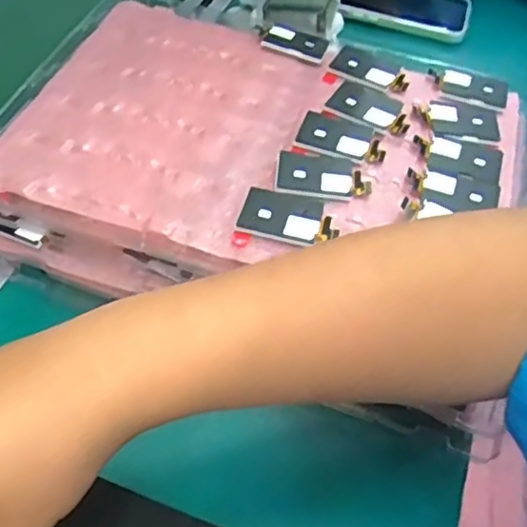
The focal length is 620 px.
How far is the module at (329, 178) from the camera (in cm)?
38.4
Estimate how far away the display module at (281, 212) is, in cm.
36.3
